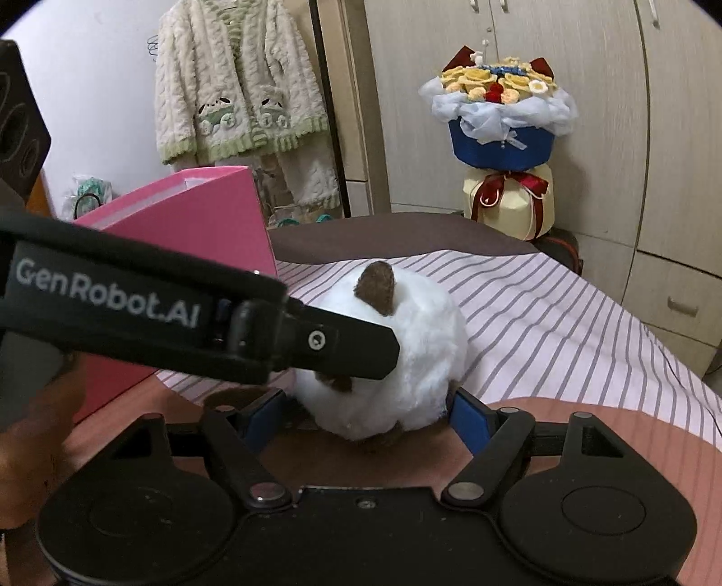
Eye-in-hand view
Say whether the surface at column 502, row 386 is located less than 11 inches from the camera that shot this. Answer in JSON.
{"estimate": true}
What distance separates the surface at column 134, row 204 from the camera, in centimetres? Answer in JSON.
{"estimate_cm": 30.9}
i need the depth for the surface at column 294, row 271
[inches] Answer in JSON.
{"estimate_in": 12.2}
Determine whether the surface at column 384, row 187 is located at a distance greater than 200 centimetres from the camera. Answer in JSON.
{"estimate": false}
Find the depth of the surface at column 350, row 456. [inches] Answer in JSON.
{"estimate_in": 5.8}
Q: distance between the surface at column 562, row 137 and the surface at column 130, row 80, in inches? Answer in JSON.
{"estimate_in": 64.4}
